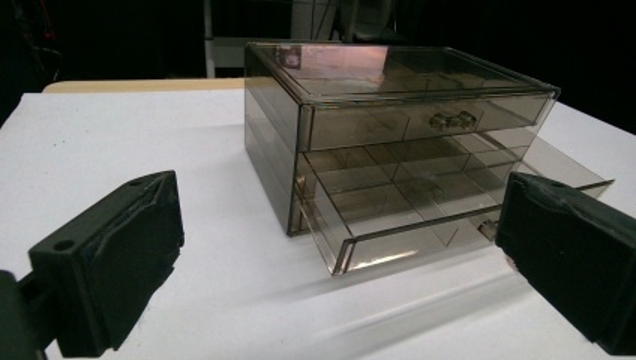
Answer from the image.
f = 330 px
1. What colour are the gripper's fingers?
Black
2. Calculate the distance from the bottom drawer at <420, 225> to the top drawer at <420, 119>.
About 8.5 cm
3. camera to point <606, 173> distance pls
About 39.0 cm
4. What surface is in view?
It is a plain white tabletop.
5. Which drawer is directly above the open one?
The closed top drawer
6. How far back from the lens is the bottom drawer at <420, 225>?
About 17.3 cm
